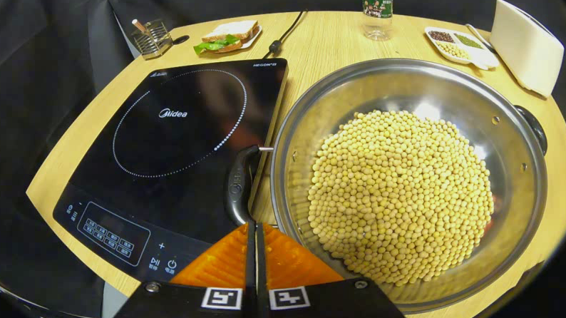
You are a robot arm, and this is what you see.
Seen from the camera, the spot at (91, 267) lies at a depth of 0.184 m.
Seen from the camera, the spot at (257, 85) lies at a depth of 0.263 m.
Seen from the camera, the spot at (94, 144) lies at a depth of 0.240 m.
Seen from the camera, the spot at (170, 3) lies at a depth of 0.592 m.
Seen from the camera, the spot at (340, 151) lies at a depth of 0.231 m.
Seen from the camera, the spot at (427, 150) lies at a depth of 0.213 m.
